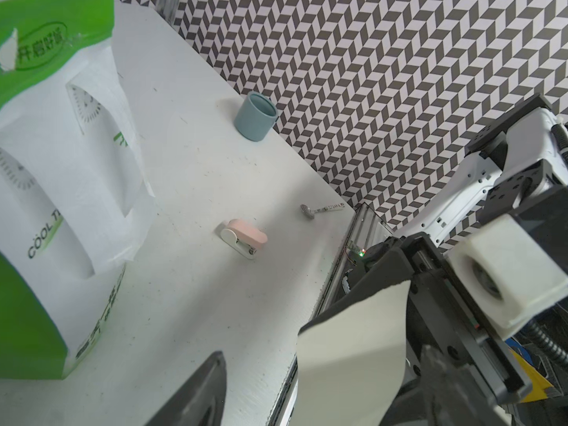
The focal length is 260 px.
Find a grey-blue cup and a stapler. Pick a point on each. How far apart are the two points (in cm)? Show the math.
Grey-blue cup: at (255, 119), depth: about 56.2 cm
Stapler: at (245, 238), depth: about 40.0 cm
Difference in the image plane: about 22.2 cm
Depth difference = 56.2 - 40.0 = 16.2 cm
Total distance = sqrt(difference in the image plane^2 + depth difference^2) = sqrt(22.2^2 + 16.2^2) = 27.5 cm
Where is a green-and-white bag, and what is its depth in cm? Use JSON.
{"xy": [28, 234], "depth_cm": 12.9}
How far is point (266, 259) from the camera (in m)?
0.441
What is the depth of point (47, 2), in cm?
10.3
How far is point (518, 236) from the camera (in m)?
0.101
